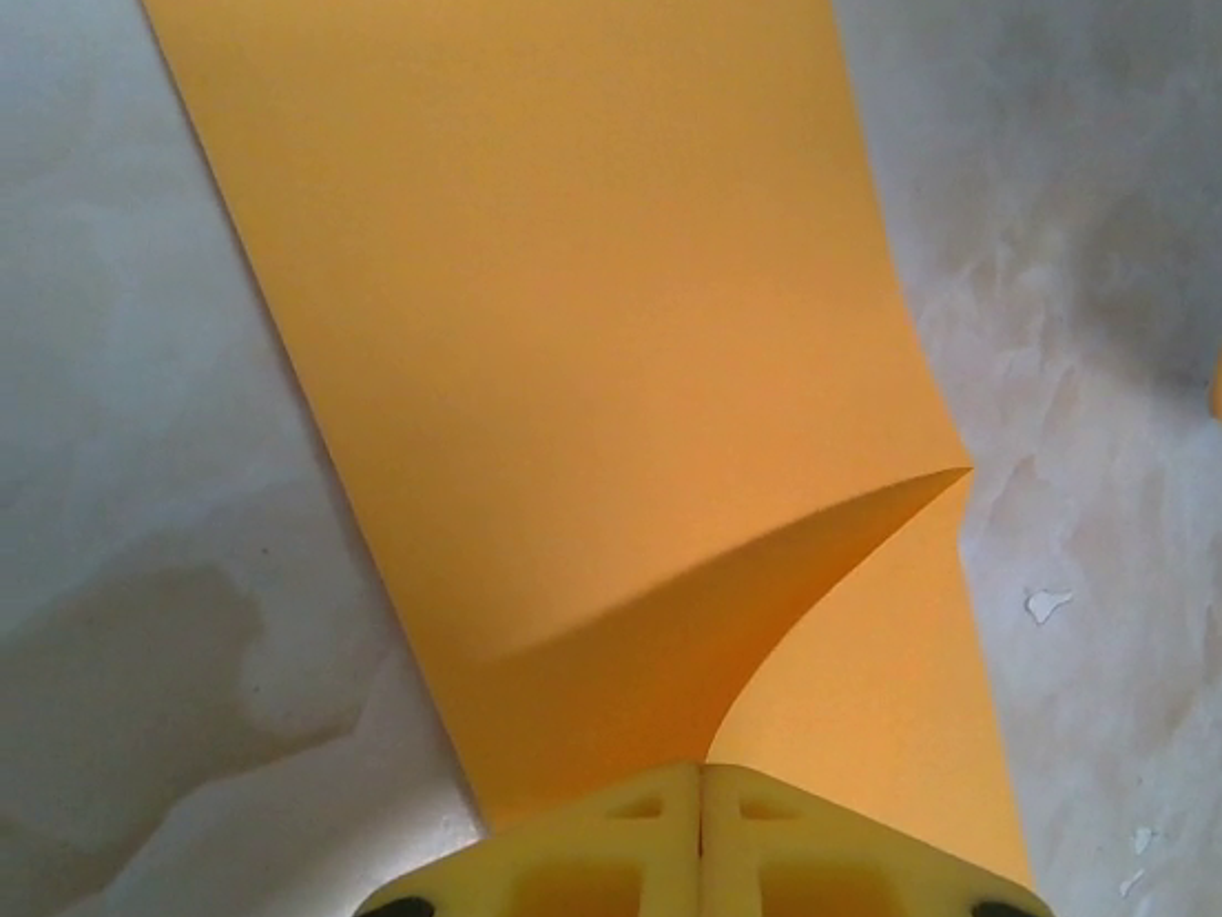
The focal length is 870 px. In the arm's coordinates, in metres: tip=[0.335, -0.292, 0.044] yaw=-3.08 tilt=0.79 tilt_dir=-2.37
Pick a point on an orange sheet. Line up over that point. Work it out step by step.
Orange sheet: pixel (554, 202)
Going straight down, the gripper lands at: (575, 755)
Offset right in the picture ≈ -0.006 m
Offset up in the picture ≈ 0.071 m
Picture right, in the arm's axes = (cos(yaw), sin(yaw)) = (cos(-3.08), sin(-3.08)) = (-0.998, -0.062)
Picture up, in the arm's axes = (-sin(yaw), cos(yaw)) = (0.062, -0.998)
Move = offset right × picture right + offset up × picture up = -0.006 × (-0.998, -0.062) + 0.071 × (0.062, -0.998) = (0.010, -0.070) m
Target = tip + move = (0.335, -0.292) + (0.010, -0.070) = (0.345, -0.362) m
Length of the move = √(0.010² + (-0.070)²) = 0.071 m
Lined up already (within 0.02 m)? 0.071 ≥ 0.02, so no
